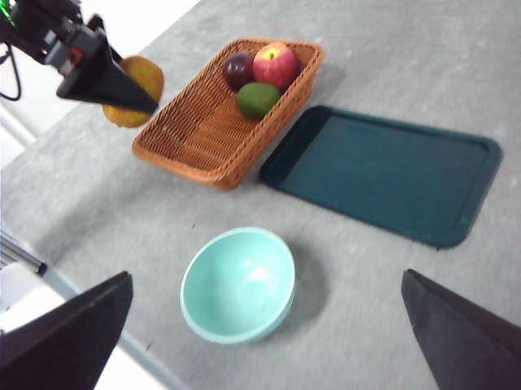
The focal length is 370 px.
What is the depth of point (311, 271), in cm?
40.7
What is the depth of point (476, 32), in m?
0.564
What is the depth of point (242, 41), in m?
0.631
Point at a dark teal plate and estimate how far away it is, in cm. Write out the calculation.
Location: (383, 174)
Endpoints: (288, 132), (483, 200)
Apparent size = sqrt((483 - 288)**2 + (200 - 132)**2) = 207 px
Actual size ~ 26.6 cm
Depth = focal length * actual size / apparent size = 370 * 26.6 / 207 = 47.5 cm
